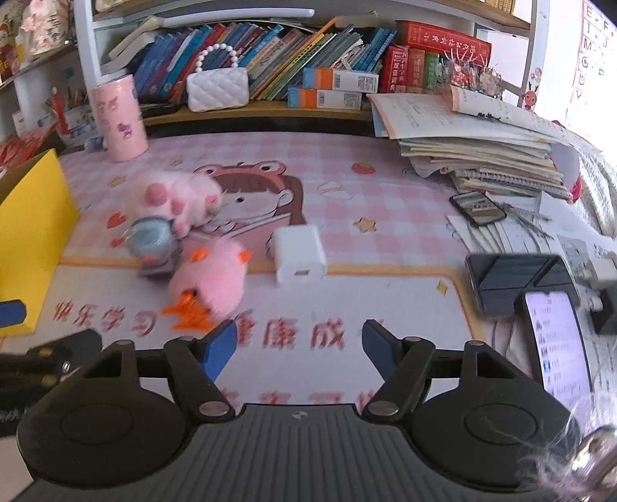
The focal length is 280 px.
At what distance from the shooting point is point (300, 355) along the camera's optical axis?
21.0 centimetres

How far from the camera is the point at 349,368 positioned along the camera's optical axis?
0.660ft

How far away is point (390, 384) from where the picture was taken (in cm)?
6.5

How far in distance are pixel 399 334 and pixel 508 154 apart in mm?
311

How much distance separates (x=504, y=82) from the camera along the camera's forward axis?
0.428 metres

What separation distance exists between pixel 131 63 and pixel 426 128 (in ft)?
2.153

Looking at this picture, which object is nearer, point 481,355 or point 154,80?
point 481,355

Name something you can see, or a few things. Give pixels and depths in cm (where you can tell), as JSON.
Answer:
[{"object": "small grey-blue plush", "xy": [152, 241], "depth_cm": 22.0}, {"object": "white charger block", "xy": [301, 255], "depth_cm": 24.9}, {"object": "pink cylinder tin", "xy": [118, 116], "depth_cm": 40.0}, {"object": "pale pink plush", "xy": [174, 193], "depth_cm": 25.5}, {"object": "yellow cardboard box", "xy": [31, 232]}]

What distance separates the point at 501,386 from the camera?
2.14 inches

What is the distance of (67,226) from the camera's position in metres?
0.302

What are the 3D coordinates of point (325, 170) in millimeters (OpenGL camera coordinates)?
(40, 124, -406)

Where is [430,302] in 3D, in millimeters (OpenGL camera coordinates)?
(122, -42, -241)

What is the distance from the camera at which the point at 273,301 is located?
0.804 ft

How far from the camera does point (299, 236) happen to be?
10.45 inches

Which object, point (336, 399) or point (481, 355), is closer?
point (481, 355)

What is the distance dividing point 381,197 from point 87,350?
0.352 meters

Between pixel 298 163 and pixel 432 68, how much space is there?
0.435 m

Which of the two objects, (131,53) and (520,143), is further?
(131,53)
